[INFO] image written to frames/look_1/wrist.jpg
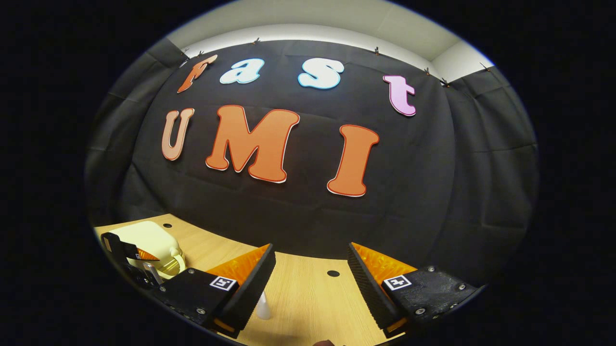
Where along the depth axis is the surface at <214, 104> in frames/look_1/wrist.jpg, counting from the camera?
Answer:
54.6 centimeters
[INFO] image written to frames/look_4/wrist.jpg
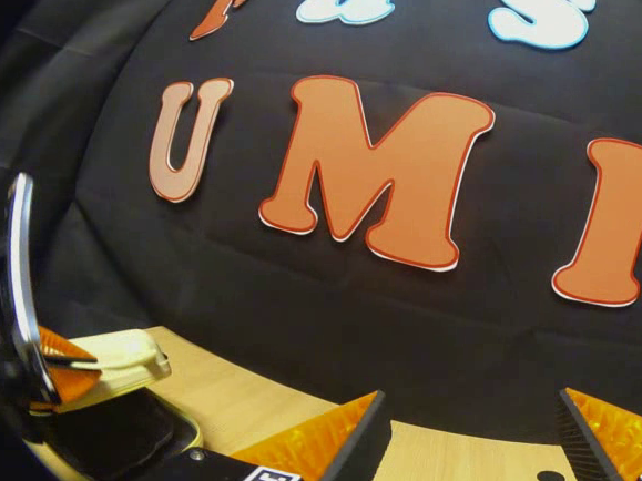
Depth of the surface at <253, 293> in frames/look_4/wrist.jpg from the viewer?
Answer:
69.5 centimeters
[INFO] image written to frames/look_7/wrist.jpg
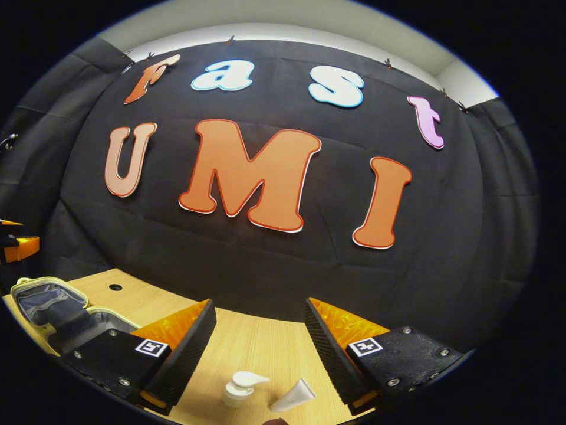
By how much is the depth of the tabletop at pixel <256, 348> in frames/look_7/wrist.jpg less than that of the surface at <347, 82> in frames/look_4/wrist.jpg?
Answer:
17.9 centimeters
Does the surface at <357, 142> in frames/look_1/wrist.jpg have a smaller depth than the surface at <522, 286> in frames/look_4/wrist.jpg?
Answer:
no
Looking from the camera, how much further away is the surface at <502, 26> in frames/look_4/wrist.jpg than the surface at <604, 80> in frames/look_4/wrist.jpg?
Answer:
7.7 centimeters
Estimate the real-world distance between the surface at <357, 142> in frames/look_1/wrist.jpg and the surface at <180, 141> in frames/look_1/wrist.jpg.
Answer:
80.4 centimeters
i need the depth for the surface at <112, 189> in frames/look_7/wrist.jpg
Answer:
47.3 centimeters
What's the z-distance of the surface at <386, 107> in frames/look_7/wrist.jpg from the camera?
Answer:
49.5 centimeters
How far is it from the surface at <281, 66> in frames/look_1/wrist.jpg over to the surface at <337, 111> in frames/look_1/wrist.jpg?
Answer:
39.8 centimeters
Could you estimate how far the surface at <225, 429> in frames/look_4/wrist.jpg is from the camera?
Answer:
54.2 centimeters
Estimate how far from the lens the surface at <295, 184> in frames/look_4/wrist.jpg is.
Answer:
62.4 centimeters
